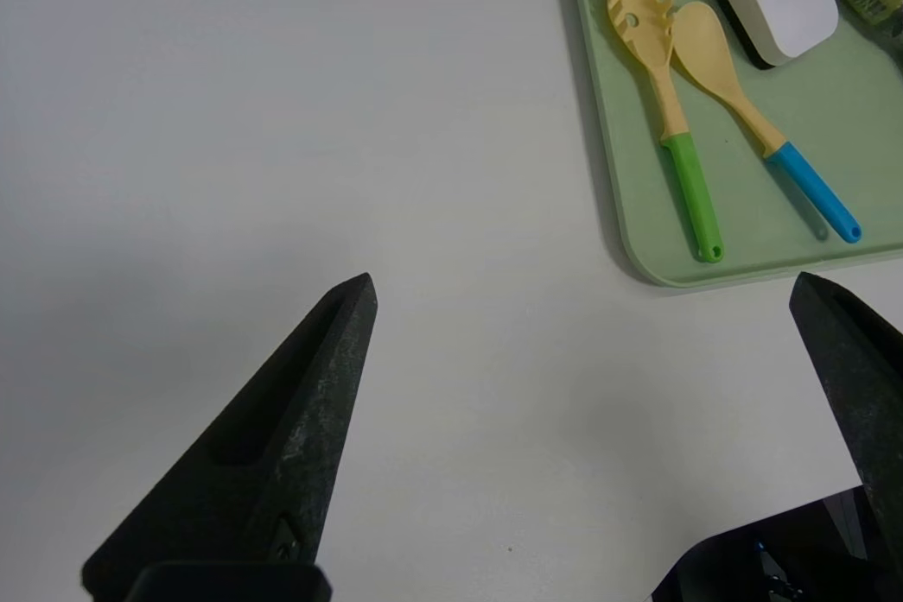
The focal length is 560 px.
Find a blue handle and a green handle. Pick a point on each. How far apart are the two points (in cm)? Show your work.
Blue handle: pixel (786, 156), depth ≈ 34.3 cm
Green handle: pixel (679, 143), depth ≈ 32.0 cm
Offset in the image plane ≈ 7.2 cm
Depth offset = 34.3 − 32.0 = 2.3 cm
Distance = √(offset in the image plane² + depth offset²) = √(7.2² + 2.3²) = 7.6 cm
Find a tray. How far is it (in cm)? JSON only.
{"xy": [836, 98], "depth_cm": 37.6}
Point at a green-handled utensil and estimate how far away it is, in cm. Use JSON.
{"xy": [637, 31], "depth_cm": 32.2}
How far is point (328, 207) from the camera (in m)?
0.274
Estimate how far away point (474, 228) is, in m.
0.295
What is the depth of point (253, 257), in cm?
26.2
